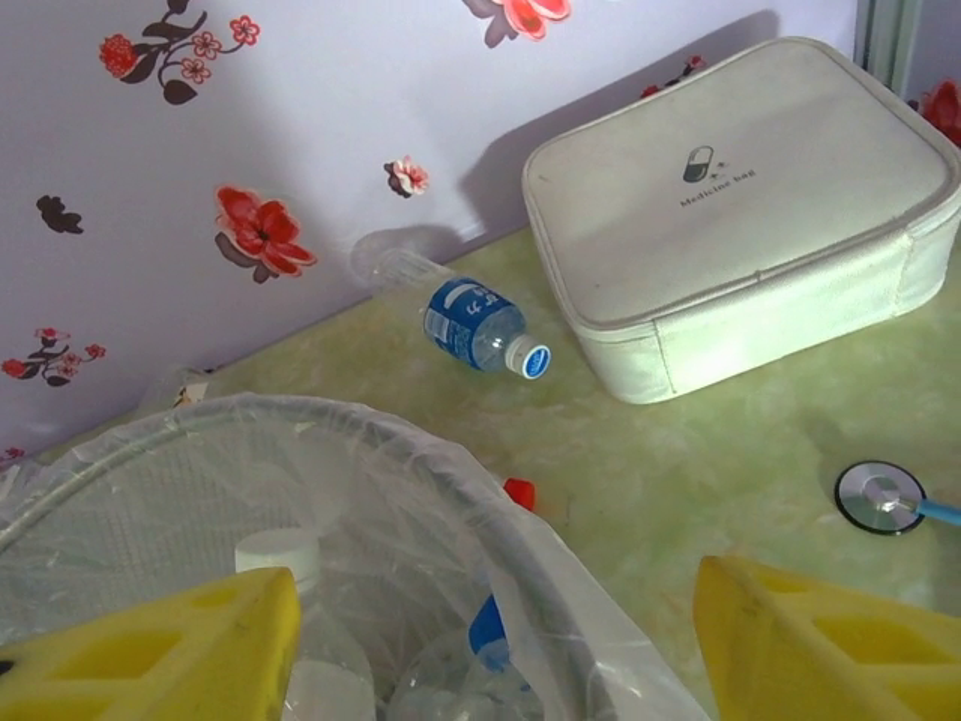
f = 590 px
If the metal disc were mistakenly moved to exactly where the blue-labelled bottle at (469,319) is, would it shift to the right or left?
left
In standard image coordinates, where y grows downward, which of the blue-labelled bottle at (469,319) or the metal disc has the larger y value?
the metal disc
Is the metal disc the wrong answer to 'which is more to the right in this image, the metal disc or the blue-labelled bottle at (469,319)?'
no
